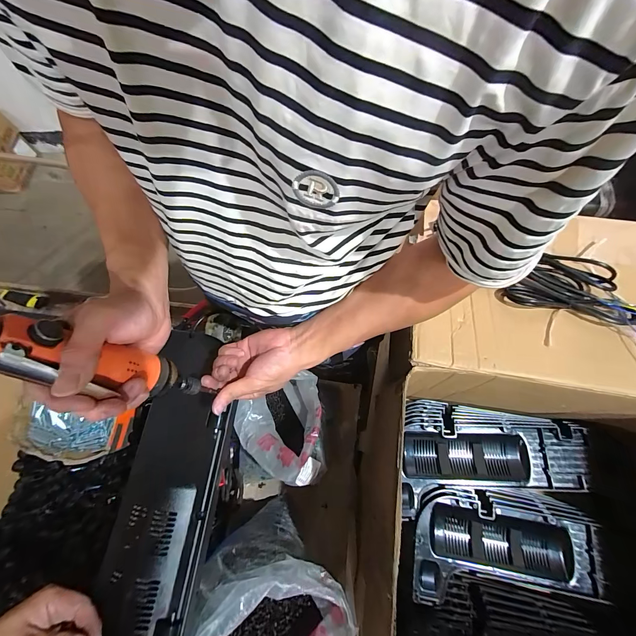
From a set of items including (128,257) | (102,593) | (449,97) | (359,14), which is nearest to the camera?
(359,14)

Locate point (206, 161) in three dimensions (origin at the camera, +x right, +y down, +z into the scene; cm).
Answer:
(-8.4, -11.8, 22.8)

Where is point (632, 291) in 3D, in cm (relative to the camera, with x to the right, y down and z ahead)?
(59.5, -5.1, 57.3)

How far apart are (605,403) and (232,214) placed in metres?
0.662

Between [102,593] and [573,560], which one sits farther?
[573,560]

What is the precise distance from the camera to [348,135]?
164 mm

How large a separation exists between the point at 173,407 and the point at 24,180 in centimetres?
238.1

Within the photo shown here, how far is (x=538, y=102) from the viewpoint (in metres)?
0.142

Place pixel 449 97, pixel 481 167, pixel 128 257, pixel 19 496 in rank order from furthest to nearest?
1. pixel 19 496
2. pixel 128 257
3. pixel 481 167
4. pixel 449 97

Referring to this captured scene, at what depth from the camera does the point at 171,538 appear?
0.377 m

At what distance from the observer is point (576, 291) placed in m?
0.528

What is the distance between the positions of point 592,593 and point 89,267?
2.242 metres

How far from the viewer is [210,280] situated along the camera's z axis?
14.12 inches

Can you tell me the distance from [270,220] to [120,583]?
46.6cm

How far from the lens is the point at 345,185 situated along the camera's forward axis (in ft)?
0.644

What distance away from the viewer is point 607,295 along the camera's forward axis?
51.8cm

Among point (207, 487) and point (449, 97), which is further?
point (207, 487)

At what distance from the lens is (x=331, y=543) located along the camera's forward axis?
68.2 centimetres

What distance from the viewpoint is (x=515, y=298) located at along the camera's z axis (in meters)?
0.523

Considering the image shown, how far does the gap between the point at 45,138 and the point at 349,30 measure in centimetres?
274.2

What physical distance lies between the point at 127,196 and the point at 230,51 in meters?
0.217

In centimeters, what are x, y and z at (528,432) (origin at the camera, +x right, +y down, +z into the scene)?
(44.4, 24.0, 63.5)

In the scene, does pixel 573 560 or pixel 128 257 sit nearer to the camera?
pixel 128 257
